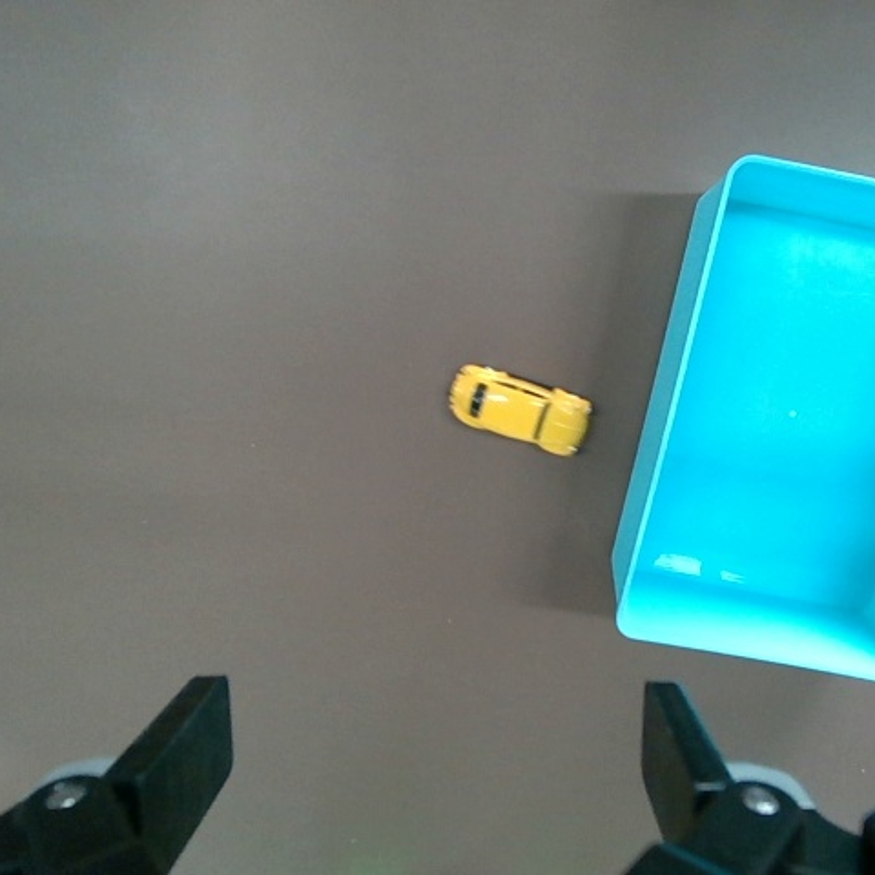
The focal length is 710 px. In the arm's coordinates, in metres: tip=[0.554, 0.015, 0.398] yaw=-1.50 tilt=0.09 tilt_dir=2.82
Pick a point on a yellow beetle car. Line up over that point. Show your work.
Yellow beetle car: at (498, 401)
Going straight down, the gripper lands at: (487, 419)
Offset right in the image ≈ 0.008 m
Offset up in the image ≈ 0.014 m
Image right, in the arm's axes = (cos(yaw), sin(yaw)) = (cos(-1.50), sin(-1.50)) = (0.071, -0.997)
Image up, in the arm's axes = (-sin(yaw), cos(yaw)) = (0.997, 0.071)
Move = offset right · image right + offset up · image up = 0.008 · (0.071, -0.997) + 0.014 · (0.997, 0.071) = (0.015, -0.007) m
New position = tip + move = (0.554, 0.015) + (0.015, -0.007) = (0.569, 0.008) m
Length of the move = √(0.015² + (-0.007)²) = 0.017 m
Lined up already (within 0.02 m)? 0.017 < 0.02, so yes
